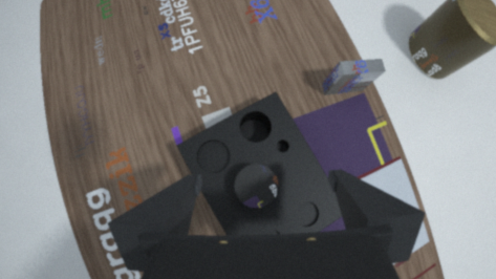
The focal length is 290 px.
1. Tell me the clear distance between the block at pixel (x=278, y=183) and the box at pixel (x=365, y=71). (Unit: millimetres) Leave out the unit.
55
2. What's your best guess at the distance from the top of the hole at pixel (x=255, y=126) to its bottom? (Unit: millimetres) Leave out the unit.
30
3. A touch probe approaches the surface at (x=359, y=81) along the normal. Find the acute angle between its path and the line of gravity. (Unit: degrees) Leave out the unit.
90
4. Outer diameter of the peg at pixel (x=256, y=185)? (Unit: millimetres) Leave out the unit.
33
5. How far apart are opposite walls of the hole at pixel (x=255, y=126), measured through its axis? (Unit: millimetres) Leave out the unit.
27
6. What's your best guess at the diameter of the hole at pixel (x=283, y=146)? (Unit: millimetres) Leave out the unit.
11
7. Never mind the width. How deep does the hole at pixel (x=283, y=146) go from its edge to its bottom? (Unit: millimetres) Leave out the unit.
14
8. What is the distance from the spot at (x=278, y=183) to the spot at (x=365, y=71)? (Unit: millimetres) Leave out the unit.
124
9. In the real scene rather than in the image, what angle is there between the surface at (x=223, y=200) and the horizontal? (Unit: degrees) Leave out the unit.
0
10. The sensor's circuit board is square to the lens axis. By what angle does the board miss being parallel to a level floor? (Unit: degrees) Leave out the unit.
11
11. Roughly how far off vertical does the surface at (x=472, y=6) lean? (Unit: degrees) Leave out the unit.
89
